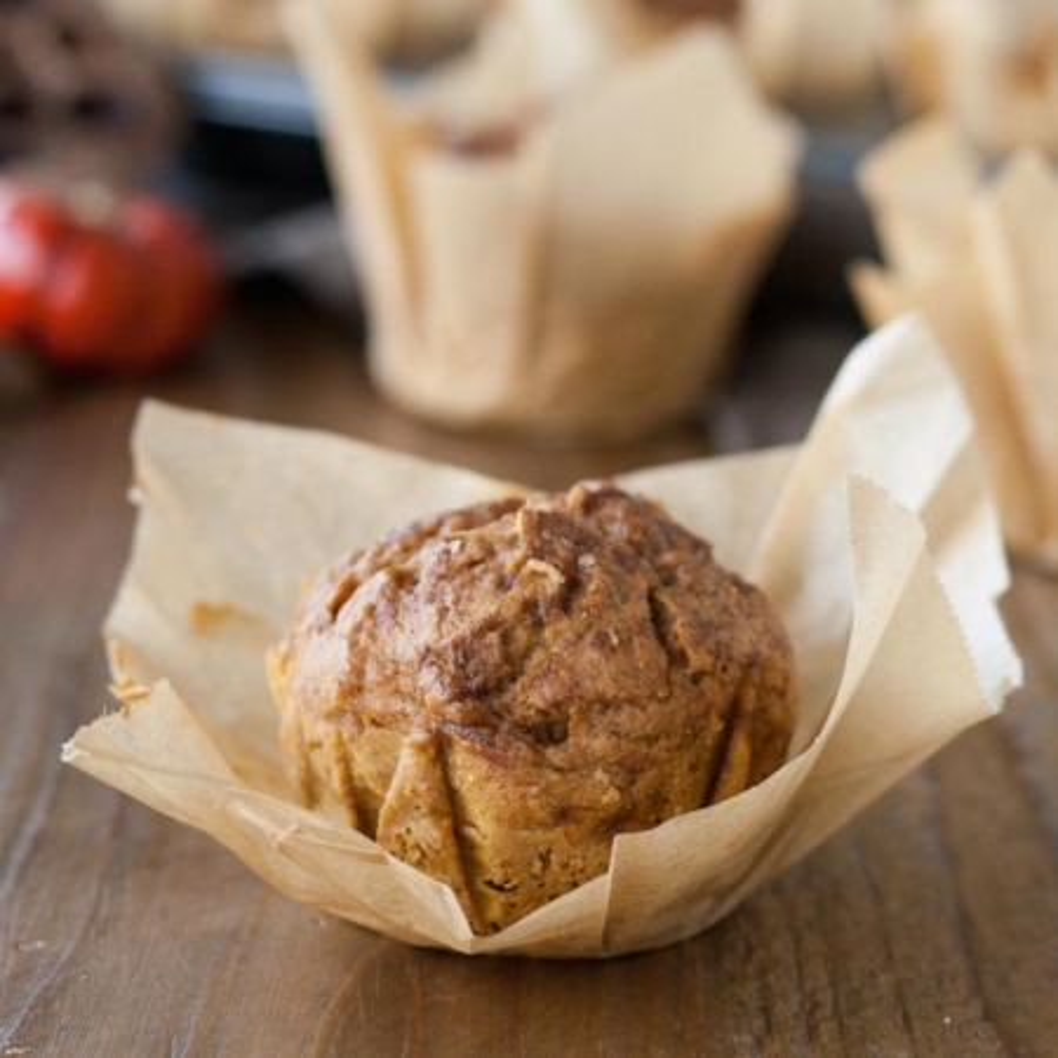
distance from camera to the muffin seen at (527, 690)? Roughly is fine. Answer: 0.34 metres
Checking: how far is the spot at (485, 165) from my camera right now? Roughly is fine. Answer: 0.55 metres
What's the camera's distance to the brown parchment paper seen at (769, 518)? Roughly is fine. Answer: 0.40 metres
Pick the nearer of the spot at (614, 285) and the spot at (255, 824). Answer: the spot at (255, 824)
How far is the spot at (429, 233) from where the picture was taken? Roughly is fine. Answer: 0.55 metres
